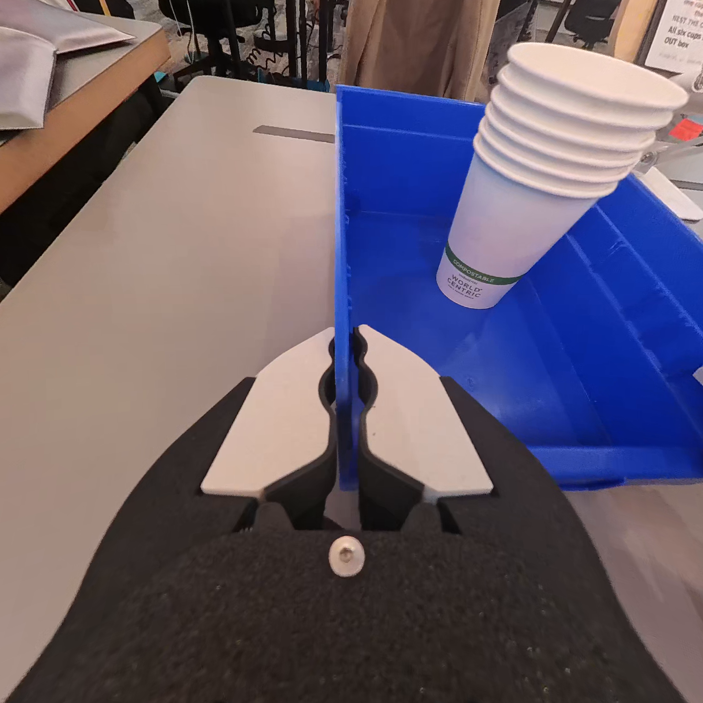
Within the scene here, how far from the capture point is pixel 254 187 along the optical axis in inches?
12.83

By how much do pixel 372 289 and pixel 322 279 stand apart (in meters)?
0.045

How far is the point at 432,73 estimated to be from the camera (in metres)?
1.398

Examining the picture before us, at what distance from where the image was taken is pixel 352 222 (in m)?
0.305

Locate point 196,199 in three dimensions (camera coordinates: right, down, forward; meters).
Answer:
(-0.159, -0.156, 0.303)

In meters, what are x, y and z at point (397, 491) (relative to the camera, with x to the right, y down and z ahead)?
(0.011, 0.032, 0.068)

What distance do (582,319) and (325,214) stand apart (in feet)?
0.842

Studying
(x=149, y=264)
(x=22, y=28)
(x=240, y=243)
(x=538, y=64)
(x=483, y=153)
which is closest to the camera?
(x=538, y=64)

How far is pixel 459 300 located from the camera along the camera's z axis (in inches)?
10.12

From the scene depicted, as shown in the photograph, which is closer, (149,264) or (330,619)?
(330,619)

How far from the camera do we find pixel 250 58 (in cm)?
211.9

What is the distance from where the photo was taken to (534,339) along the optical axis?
24.7cm

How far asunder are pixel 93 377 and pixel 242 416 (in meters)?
0.177

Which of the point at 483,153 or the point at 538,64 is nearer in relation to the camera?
the point at 538,64

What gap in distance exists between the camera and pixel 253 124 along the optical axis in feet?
1.332

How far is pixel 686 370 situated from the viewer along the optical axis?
6.70 inches

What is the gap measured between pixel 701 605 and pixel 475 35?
5.893 ft

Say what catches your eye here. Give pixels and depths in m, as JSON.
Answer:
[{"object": "wooden-edged table", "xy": [76, 95], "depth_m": 0.298}, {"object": "blue plastic bin", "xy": [570, 342], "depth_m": 0.241}, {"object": "grey table", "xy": [171, 266], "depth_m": 0.250}]
